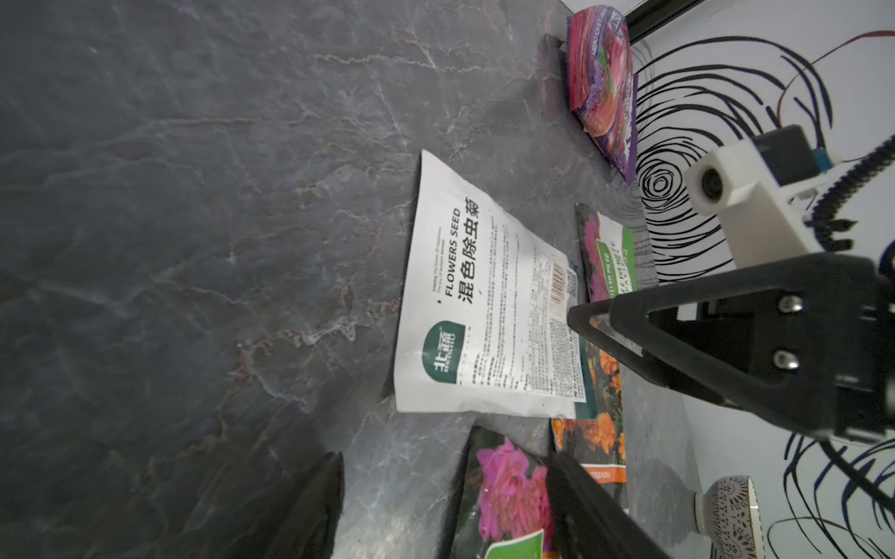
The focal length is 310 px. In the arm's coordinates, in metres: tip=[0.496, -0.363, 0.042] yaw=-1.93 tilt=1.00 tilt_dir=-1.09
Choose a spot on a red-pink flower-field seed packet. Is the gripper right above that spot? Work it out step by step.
Red-pink flower-field seed packet: at (505, 525)
Spot straight below the gripper: (385, 440)
Gap right in the image: about 0.065 m
Gap up in the image: about -0.044 m
Image right, in the arm's axes = (cos(yaw), sin(yaw)) = (cos(-1.93), sin(-1.93)) = (-0.352, -0.936)
Image up, in the arm's axes = (-sin(yaw), cos(yaw)) = (0.936, -0.352)
Move = gap right * image right + gap up * image up = 0.065 * (-0.352, -0.936) + (-0.044) * (0.936, -0.352) = (-0.064, -0.045) m
Target = tip + move = (0.496, -0.363) + (-0.064, -0.045) = (0.432, -0.408) m
Distance to move = sqrt((-0.064)^2 + (-0.045)^2) = 0.078 m
Lined up (within 0.02 m)? 0.078 >= 0.02, so no
